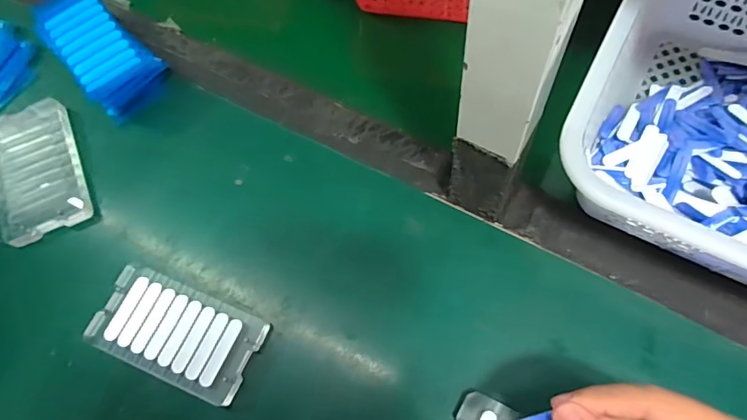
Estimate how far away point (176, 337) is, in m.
0.35
